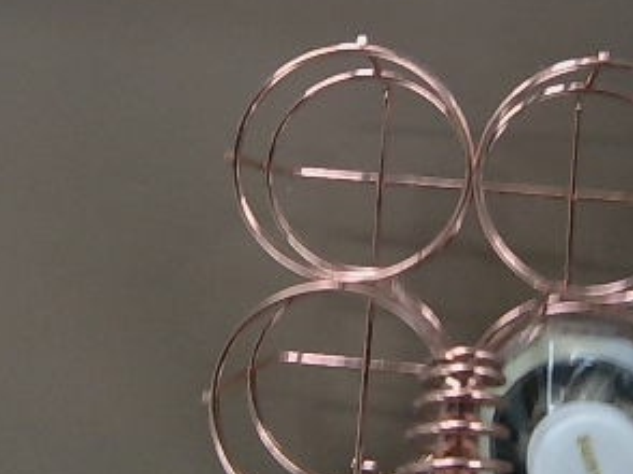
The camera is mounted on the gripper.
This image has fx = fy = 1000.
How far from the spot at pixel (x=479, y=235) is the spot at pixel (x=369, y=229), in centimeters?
5.5cm

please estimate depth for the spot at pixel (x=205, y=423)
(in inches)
20.1in

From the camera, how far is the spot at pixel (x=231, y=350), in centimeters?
51.1cm

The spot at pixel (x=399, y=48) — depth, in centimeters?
50.8cm

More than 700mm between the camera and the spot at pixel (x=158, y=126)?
Nope

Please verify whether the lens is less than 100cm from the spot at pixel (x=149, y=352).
Yep

